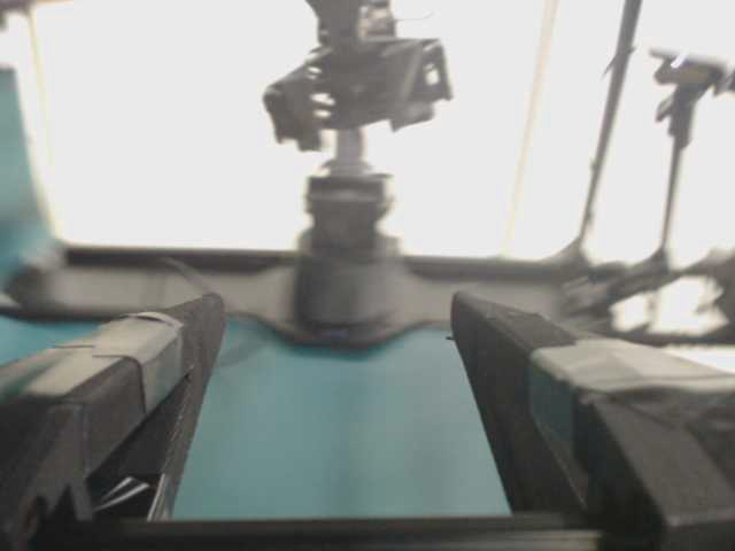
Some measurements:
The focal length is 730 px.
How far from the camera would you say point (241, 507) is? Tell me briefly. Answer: That's 23.7 inches.
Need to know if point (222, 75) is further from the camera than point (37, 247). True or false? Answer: True
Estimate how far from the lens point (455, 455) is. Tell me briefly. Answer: 26.3 inches or so.
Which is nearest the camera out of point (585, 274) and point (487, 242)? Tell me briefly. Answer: Point (585, 274) is the nearer one.
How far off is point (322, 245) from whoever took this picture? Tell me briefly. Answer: The camera is 32.2 inches from point (322, 245).
